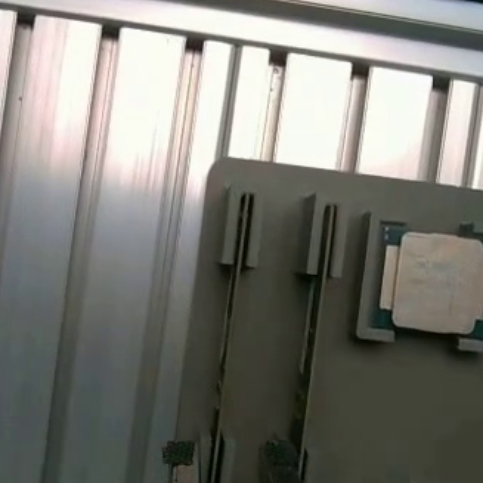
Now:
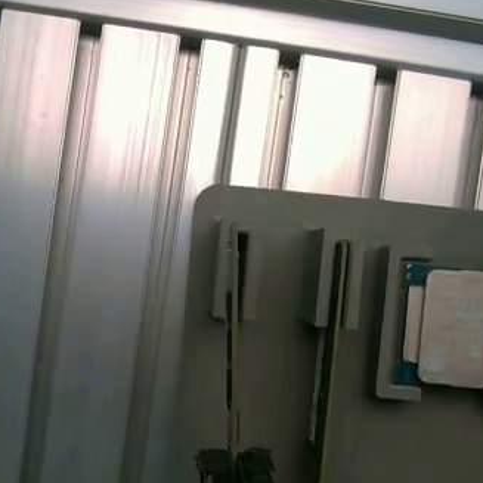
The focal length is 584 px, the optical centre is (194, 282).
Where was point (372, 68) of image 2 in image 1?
[349, 65]
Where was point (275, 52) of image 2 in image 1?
[266, 51]
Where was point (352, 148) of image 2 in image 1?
[332, 132]
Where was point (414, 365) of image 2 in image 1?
[389, 312]
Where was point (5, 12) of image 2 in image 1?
[38, 18]
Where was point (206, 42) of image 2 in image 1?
[207, 42]
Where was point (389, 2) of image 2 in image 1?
[363, 9]
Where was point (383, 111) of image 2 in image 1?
[358, 101]
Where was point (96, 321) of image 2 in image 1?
[116, 279]
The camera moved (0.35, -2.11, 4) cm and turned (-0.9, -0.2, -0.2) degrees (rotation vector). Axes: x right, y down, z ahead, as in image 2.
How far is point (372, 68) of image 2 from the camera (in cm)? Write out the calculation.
Match in image 1: (349, 65)
Lens distortion: small
Without the rotation = (349, 65) rotated by (0.9, 0.2, 0.2) degrees = (353, 55)
Disparity in x = 353 − 372 = -19 px
Pixels from centre = 353 − 194 = 159 px
Depth = (focal length × move right − pixels from centre × move ahead) ÷ disparity = (584 × 0.35 − 159 × 4) ÷ (-19) = (204.4 − 636) ÷ (-19) = -431.6 ÷ (-19) = 22.7 cm
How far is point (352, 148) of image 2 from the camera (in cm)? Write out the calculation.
Match in image 1: (332, 132)
Lens distortion: small
Without the rotation = (332, 132) rotated by (0.9, 0.2, 0.2) degrees = (335, 123)
Disparity in y = 123 − 148 = -25 px
Pixels from centre = 123 − 282 = -159 px
Depth = (focal length × move down − pixels from centre × move ahead) ÷ disparity = (584 × (-2.11) − (-159) × 4) ÷ (-25) = (-1232.24 − (-636)) ÷ (-25) = -596.24 ÷ (-25) = 23.8 cm
